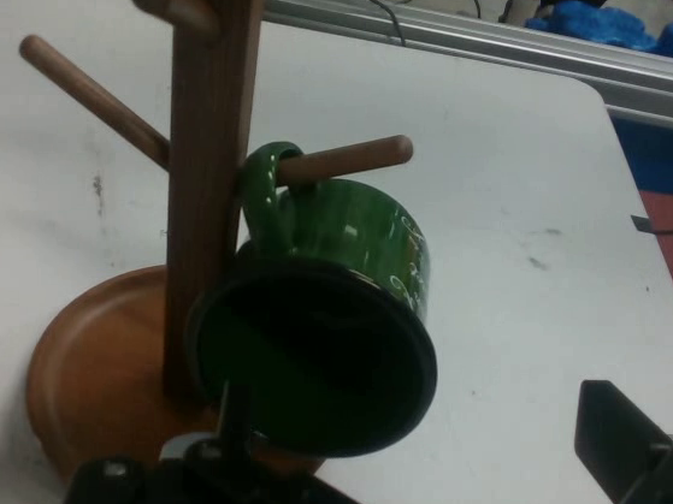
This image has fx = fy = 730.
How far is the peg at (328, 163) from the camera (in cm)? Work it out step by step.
Real span ~ 4.8 cm
Edges: (278, 174), (413, 147)
Span in the image = sqrt((413 - 278)**2 + (174 - 147)**2) = 138 px
Distance from the camera = focal length * real span / span in the image = 730 * 4.8 / 138 = 25.4 cm
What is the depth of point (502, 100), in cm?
63.0
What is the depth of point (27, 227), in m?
0.433
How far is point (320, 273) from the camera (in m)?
0.242
